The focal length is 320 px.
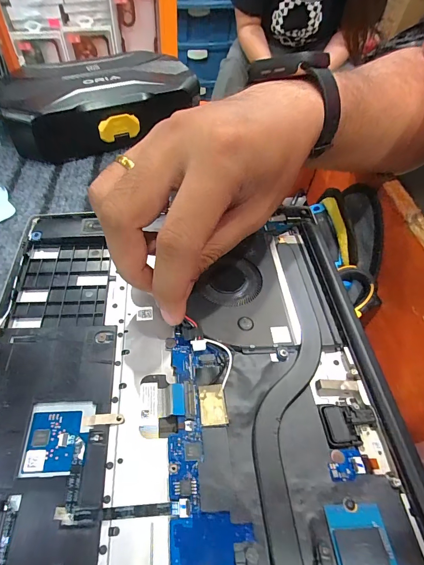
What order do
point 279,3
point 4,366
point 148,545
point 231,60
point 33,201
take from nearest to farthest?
point 148,545 < point 4,366 < point 33,201 < point 279,3 < point 231,60

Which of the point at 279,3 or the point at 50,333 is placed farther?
the point at 279,3

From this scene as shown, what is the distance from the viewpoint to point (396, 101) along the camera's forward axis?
257mm

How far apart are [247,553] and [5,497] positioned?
10.2 cm

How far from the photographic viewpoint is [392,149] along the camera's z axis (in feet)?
0.938

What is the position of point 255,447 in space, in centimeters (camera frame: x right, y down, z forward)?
(1.9, 7.6, 14.5)

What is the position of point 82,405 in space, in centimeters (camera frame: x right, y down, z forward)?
(-6.5, 6.2, 15.2)

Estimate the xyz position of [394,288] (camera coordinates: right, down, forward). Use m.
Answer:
(0.159, 0.007, 0.299)

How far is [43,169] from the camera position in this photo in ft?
0.942

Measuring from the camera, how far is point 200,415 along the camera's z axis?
5.91 inches

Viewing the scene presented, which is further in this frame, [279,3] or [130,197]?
[279,3]

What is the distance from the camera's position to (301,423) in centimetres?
15.5

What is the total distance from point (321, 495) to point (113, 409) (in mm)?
100

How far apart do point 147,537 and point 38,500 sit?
0.160ft

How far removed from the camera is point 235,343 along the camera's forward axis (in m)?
0.175

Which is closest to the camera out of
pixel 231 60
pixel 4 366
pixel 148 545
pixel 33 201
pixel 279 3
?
pixel 148 545

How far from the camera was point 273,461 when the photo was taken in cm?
14.3

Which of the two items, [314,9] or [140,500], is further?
[314,9]

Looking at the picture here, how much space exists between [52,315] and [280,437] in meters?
0.141

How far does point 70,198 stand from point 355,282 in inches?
10.55

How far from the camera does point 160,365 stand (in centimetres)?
16.8

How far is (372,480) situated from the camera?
0.142 m

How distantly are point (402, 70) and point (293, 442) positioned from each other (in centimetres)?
28.0
